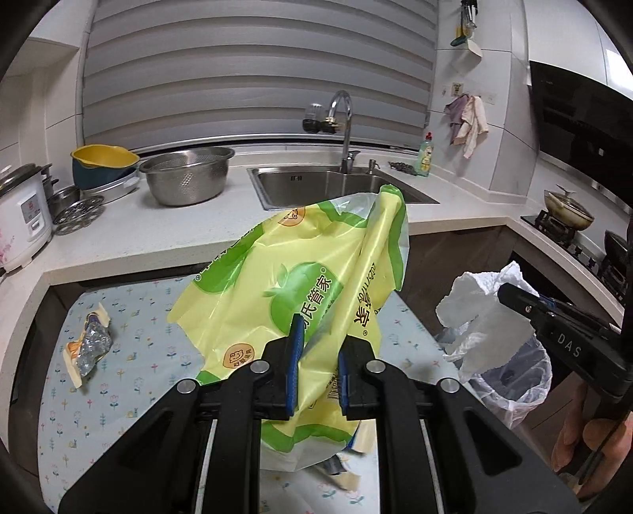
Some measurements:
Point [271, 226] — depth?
14.8 centimetres
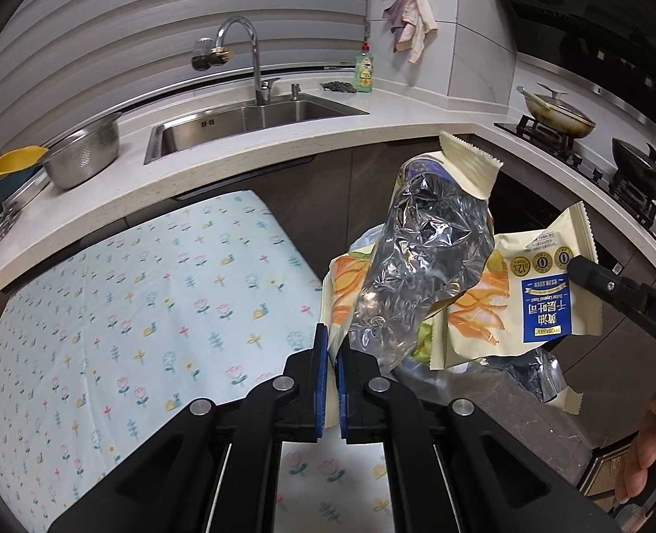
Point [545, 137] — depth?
68.9 centimetres
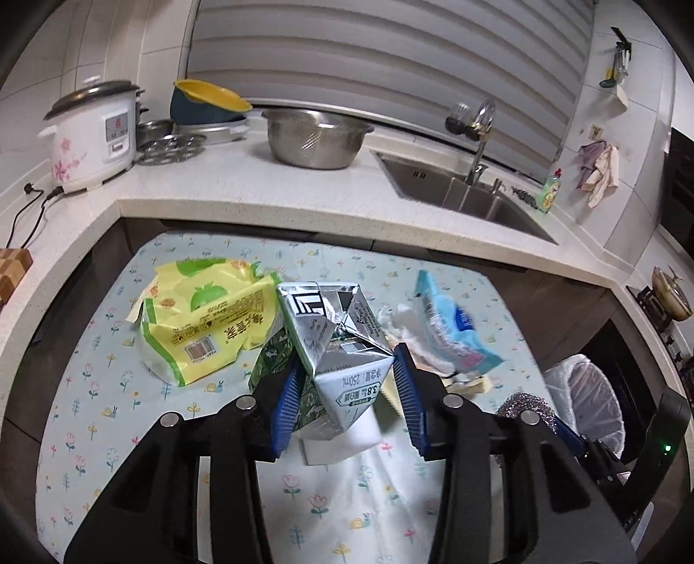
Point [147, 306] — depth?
21.6 centimetres
